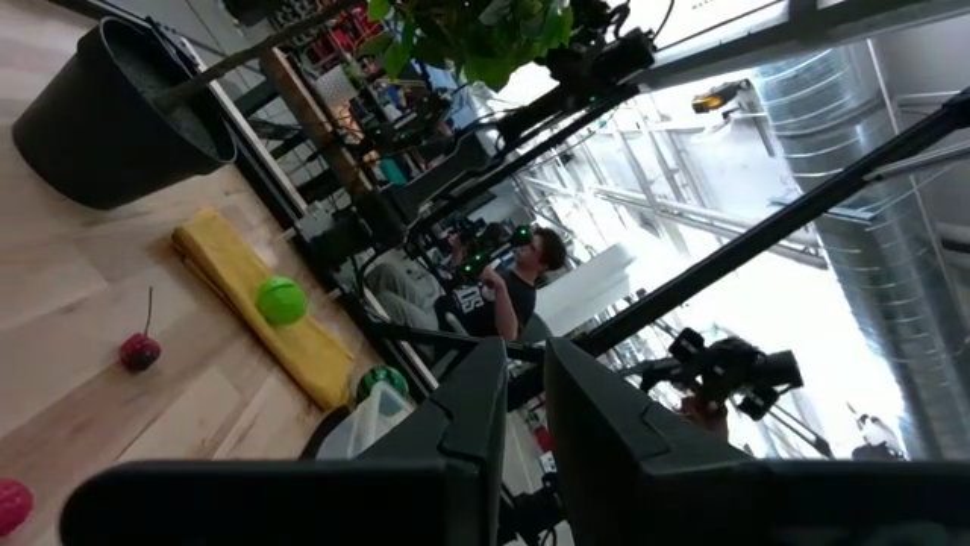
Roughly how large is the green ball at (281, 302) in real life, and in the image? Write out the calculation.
Actual size ~ 5.1 cm
Endpoints: (262, 283), (299, 319)
Size in the image = sqrt((299 - 262)**2 + (319 - 283)**2) = 52 px
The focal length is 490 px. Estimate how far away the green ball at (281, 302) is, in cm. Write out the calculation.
Distance from the camera = focal length * actual size / size in the image = 490 * 5.1 / 52 = 48.1 cm
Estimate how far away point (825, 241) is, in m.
2.742
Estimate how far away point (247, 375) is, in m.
0.427
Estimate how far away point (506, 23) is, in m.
0.369
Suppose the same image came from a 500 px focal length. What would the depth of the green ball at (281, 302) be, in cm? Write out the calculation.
Distance from the camera = focal length * actual size / size in the image = 500 * 5.1 / 52 = 49.0 cm
